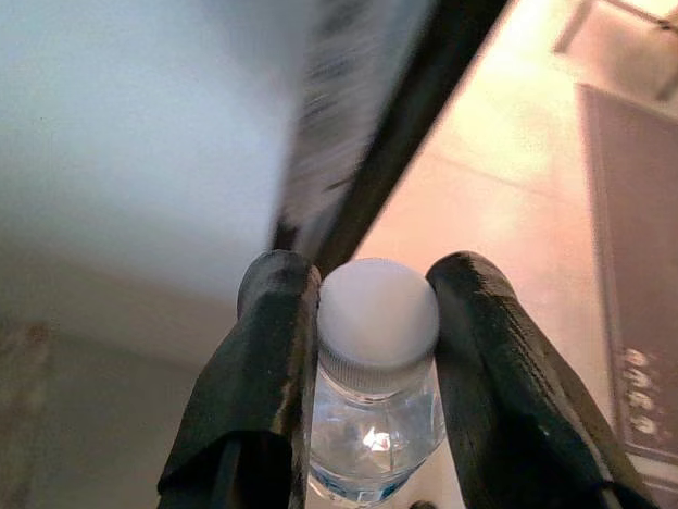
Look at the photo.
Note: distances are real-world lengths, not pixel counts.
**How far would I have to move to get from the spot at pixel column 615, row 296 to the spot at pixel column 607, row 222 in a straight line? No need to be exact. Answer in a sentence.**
My estimate is 8 in.

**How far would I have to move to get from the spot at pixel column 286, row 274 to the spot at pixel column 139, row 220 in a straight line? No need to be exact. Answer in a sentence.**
My estimate is 10 in.

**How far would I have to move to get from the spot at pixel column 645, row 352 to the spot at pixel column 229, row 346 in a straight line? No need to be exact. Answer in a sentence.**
My estimate is 46 in.

